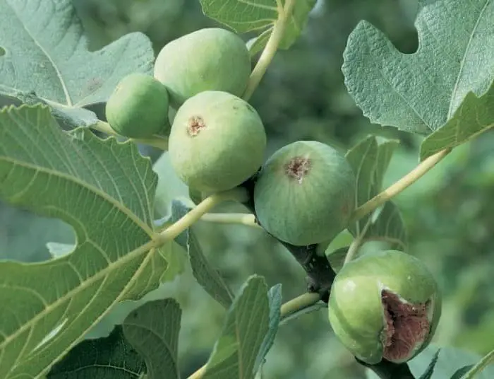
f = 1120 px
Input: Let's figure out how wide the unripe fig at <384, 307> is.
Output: 4.4 cm
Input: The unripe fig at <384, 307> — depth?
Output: 44.3 cm
